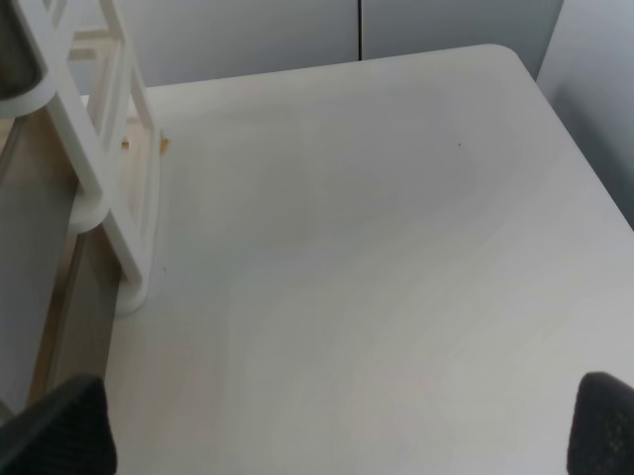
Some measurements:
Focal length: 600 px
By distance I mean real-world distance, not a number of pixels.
Input: how far the point at (437, 407) from the point at (165, 393)
Output: Approximately 0.175 metres
Input: How far back from the lens is the point at (437, 407)?
Output: Approximately 0.378 metres
Input: Is the camera more than 1 metre away from the point at (202, 112)? Answer yes or no.
Output: No
Input: Which sits closer to the camera, the point at (28, 168) or the point at (600, 225), in this frame?
Output: The point at (28, 168)
Input: Range to the point at (165, 393)?
Output: Approximately 0.396 metres
Input: Tell me how far into the scene the point at (342, 37) sits, measured from the camera.
Output: Approximately 0.691 metres
